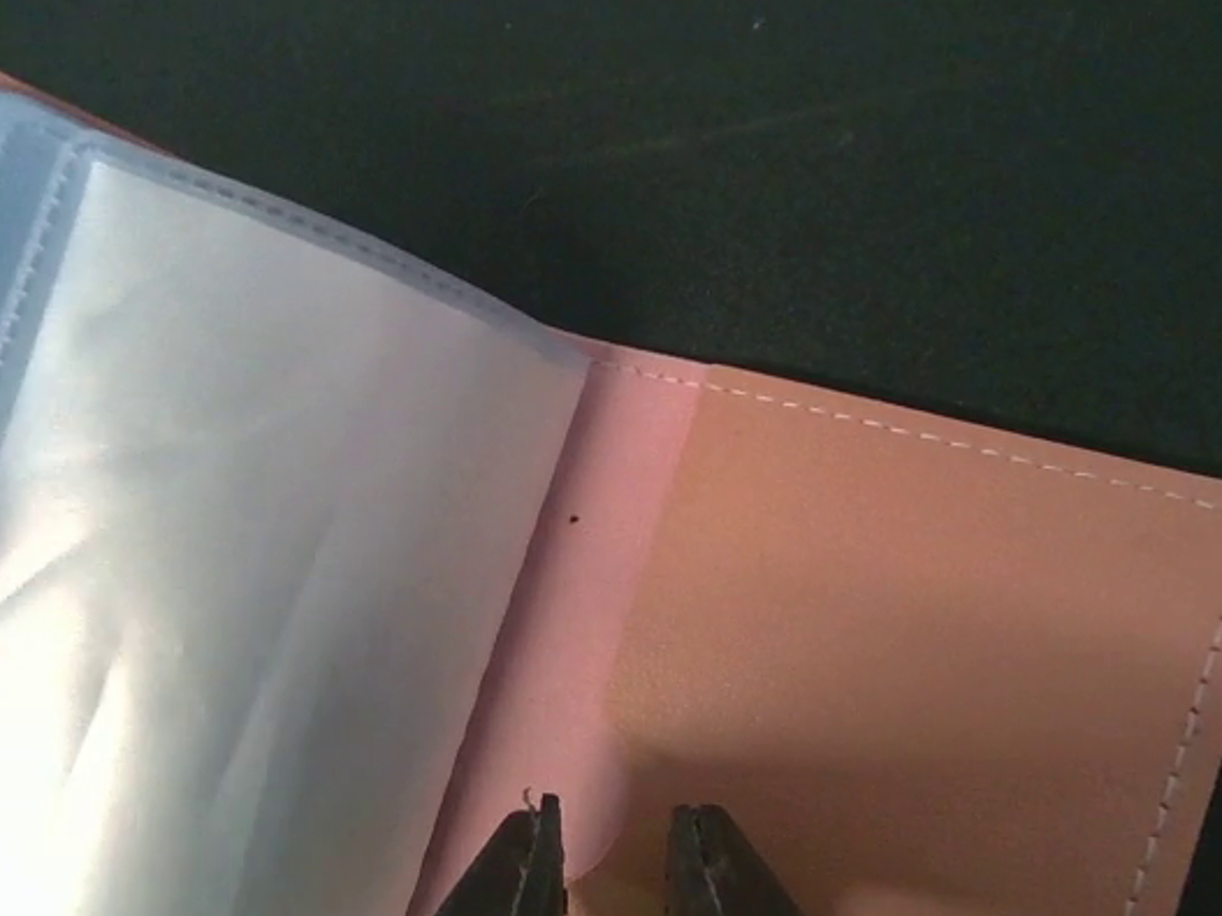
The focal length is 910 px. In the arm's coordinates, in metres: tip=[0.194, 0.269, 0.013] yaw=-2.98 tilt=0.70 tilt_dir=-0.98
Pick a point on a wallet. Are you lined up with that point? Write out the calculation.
Wallet: at (279, 562)
Where the gripper would land, going straight down: (644, 846)
Gap right in the picture ~ -0.027 m
Gap up in the picture ~ 0.030 m
Picture right, in the arm's axes = (cos(yaw), sin(yaw)) = (cos(-2.98), sin(-2.98)) = (-0.987, -0.161)
Picture up, in the arm's axes = (-sin(yaw), cos(yaw)) = (0.161, -0.987)
Move = gap right * picture right + gap up * picture up = -0.027 * (-0.987, -0.161) + 0.030 * (0.161, -0.987) = (0.031, -0.025) m
Target = tip + move = (0.194, 0.269) + (0.031, -0.025) = (0.225, 0.244) m
Length of the move = sqrt(0.031**2 + (-0.025)**2) = 0.040 m
Lined up (within 0.02 m)? 0.040 >= 0.02, so no
